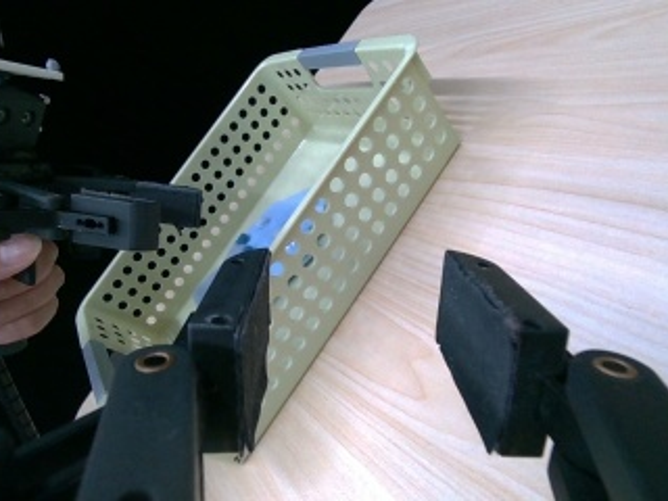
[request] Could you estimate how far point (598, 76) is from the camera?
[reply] 28.2 cm
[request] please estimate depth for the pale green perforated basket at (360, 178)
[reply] 27.7 cm
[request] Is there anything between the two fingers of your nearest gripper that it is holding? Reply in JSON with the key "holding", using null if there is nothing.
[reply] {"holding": null}
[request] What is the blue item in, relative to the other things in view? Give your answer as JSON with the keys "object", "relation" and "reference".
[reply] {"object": "blue item", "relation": "in", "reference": "pale green basket"}
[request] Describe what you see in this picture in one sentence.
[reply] A pale green perforated basket with grey handles and something blue inside sits on a light wood-grain surface, with black gripper fingers in the foreground and another black gripper and a person's fingers at the left.
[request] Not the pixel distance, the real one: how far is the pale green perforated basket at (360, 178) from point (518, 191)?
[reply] 9.4 cm
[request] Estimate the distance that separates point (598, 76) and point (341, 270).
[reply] 19.5 cm
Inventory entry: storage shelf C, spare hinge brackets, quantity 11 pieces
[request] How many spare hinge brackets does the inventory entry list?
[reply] 11 pieces
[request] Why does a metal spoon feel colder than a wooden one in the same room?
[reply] Metal conducts heat away from your hand faster than wood does.
